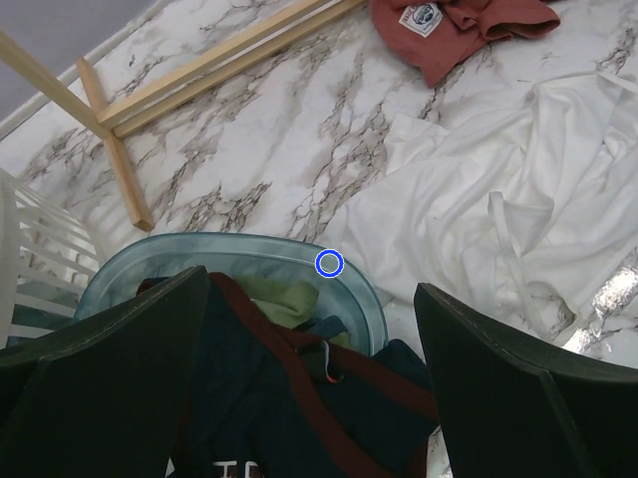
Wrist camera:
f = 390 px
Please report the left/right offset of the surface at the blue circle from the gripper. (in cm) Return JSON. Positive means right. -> {"right_cm": 1.2}
